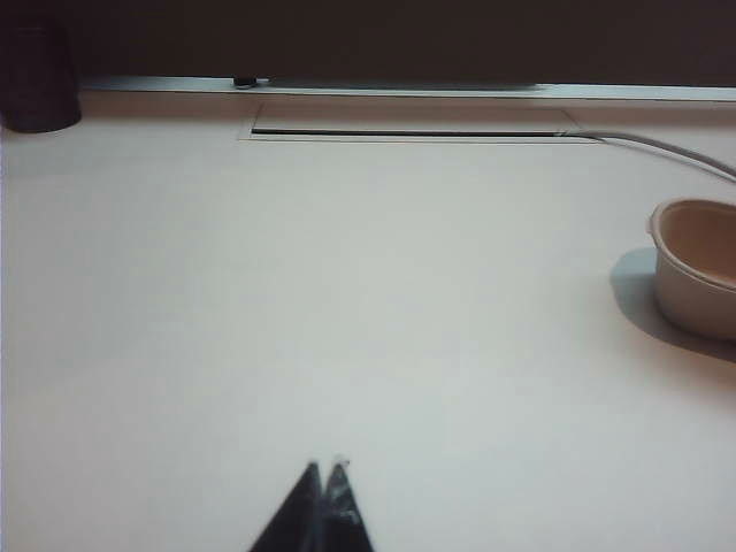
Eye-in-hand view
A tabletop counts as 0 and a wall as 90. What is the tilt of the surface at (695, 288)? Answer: ~70°
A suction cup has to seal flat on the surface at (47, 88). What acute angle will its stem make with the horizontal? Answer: ~4°
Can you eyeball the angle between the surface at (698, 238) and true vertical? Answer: ~20°
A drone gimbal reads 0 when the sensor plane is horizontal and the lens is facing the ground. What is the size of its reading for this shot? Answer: ~54°
